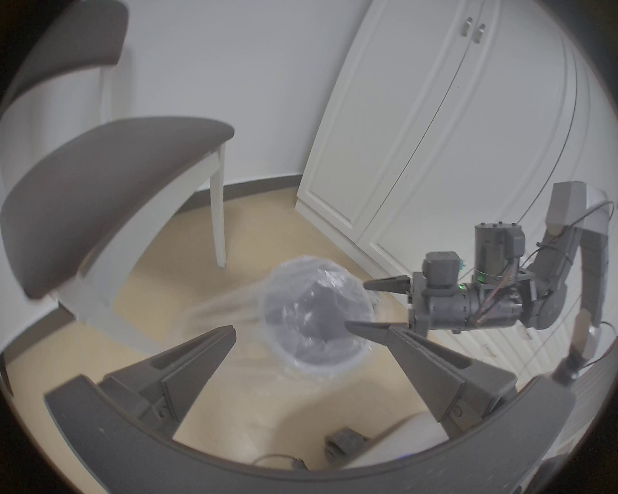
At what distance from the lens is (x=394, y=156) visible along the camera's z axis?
486 mm

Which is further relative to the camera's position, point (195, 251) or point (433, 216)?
point (195, 251)

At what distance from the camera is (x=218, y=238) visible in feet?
1.471

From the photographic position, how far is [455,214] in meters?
0.417

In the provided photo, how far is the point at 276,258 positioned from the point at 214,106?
2.065 ft

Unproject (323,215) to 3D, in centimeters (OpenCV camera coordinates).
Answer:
(7.0, -15.0, 79.1)

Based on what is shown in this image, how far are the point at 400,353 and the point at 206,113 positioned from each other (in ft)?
2.555

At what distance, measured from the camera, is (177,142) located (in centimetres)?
13.7

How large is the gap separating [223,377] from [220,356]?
0.397 meters

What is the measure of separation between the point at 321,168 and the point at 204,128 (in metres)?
0.579

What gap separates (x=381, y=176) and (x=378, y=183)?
0.028m

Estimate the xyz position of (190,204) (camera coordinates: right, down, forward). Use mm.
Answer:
(-535, -194, 646)

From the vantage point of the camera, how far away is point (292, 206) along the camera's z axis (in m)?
0.931

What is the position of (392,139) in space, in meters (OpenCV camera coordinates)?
(0.280, -0.365, 0.466)

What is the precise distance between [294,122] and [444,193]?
0.761 metres

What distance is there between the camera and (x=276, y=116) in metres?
0.651

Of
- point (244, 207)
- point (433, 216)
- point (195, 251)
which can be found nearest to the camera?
point (433, 216)

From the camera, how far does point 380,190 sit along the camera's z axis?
56.8 centimetres

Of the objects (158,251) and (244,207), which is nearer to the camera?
(158,251)

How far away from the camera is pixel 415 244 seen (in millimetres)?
544

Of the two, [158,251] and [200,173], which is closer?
[200,173]

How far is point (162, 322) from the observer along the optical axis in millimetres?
346

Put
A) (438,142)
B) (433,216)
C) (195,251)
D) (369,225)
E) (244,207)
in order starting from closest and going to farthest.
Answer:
(438,142) → (433,216) → (195,251) → (369,225) → (244,207)
